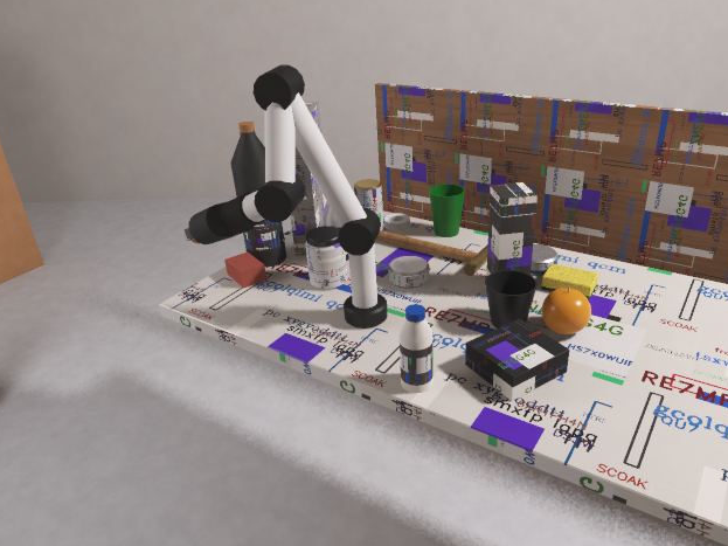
Operator: Tell me the distance from the camera to the block seen at <245, 269>. Use m. Tell me briefly.
Robot: I'd estimate 1.25 meters.
Operator: Next, the distance between the can seen at <408, 271> and pixel <409, 337>. Use m. Tell me briefly.
Robot: The distance is about 0.33 meters.
Operator: Tell me the distance from the camera to the box seen at <511, 228>. Use m. Tell me briefly.
Robot: 1.09 meters or so.
Operator: Is the hammer seen at <439, 250> farther from the camera than pixel <409, 337>?
Robot: Yes.
Operator: Which of the can seen at <408, 271> and pixel <288, 249> is the camera farther from? Tell me briefly.
Robot: Pixel <288, 249>, by depth.
Operator: Give the depth of pixel <299, 325> relative to the camera. Use m. Tell me briefly.
Robot: 1.11 meters from the camera.
Operator: Tell me how far into the scene pixel <532, 139> sits, measured from the camera. Use m. Tell me briefly.
Robot: 1.48 meters from the camera.
Operator: So how far is the box seen at <511, 228> from the block seen at <245, 269> in m? Tell me briefly.
Robot: The distance is about 0.55 meters.
